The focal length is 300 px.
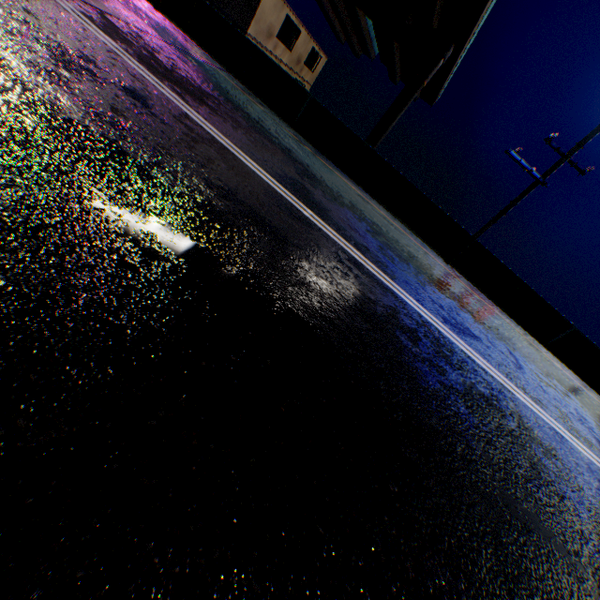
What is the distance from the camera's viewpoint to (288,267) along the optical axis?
3822 mm

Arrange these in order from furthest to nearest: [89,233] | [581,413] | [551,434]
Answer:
[581,413] → [551,434] → [89,233]

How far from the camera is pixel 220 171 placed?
465 cm

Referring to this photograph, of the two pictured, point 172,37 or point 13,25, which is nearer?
point 13,25

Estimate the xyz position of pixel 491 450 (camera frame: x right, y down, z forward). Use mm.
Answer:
(2400, 1884, 3756)

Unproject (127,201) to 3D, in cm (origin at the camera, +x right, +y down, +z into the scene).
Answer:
(-162, -92, 280)

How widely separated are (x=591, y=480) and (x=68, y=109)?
30.6 feet

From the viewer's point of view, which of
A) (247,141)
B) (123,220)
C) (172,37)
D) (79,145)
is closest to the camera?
(123,220)

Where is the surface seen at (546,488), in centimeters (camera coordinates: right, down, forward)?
(323, 248, 393)

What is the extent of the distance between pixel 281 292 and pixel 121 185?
1893mm

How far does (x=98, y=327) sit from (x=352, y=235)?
558cm

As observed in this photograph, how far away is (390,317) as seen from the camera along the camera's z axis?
4742mm

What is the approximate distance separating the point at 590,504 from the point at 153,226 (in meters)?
6.96

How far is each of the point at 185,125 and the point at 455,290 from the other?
8.60m

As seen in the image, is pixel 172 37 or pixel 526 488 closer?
pixel 526 488

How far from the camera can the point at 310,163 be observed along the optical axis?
9.45 m

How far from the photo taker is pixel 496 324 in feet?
31.9

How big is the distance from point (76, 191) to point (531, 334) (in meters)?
15.6

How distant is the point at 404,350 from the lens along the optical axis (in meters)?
4.23

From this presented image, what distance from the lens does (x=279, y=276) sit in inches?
140

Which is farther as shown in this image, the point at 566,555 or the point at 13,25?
the point at 13,25

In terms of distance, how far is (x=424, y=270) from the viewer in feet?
28.6

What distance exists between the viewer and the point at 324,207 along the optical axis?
687cm
